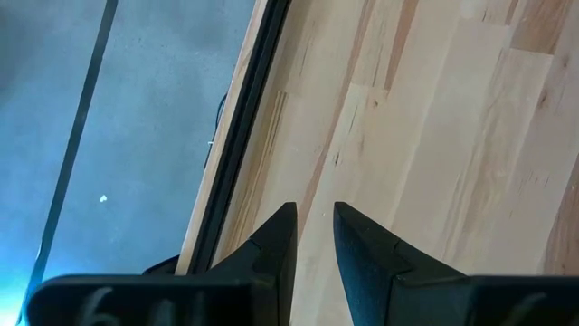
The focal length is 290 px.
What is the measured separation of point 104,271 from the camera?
1514 millimetres

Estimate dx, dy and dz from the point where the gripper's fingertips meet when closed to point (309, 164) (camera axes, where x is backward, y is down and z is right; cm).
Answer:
(-23.0, -2.1, 1.1)

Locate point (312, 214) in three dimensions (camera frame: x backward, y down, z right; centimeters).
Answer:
(-33.7, 5.5, 2.4)

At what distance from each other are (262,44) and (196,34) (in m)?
1.26

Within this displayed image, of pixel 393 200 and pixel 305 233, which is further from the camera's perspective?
pixel 305 233

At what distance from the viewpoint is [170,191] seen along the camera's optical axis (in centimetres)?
142.4

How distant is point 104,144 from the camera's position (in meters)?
1.54

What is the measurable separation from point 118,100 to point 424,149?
64.73 inches

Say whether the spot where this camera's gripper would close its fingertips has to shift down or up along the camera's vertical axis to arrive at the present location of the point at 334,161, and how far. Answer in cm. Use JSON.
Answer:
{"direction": "up", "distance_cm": 2.4}

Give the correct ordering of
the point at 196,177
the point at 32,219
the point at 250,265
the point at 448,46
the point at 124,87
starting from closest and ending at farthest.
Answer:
1. the point at 250,265
2. the point at 448,46
3. the point at 196,177
4. the point at 124,87
5. the point at 32,219

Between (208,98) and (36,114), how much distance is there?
3.705 feet

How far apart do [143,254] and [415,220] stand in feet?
4.89

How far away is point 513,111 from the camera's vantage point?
287mm

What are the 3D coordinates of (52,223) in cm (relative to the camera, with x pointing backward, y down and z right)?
(-162.7, 32.2, -134.7)

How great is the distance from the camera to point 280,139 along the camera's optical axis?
0.35 meters

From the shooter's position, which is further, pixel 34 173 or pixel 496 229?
pixel 34 173

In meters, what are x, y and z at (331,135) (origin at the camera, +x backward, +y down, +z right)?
(-0.335, -0.035, 0.045)

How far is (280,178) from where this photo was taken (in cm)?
34.9

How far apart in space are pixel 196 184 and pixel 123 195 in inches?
17.10

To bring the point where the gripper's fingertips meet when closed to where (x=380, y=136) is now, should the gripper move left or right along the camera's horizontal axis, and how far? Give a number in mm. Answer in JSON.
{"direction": "right", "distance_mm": 87}

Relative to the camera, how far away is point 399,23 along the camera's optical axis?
319mm

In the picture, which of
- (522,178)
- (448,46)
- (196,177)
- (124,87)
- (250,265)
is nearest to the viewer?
(250,265)

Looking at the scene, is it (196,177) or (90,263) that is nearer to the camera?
(196,177)

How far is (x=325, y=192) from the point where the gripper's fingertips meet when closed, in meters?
0.23

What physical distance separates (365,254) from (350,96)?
11.07 inches

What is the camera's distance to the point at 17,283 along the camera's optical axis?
168.0cm

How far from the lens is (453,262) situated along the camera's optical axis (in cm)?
29.7
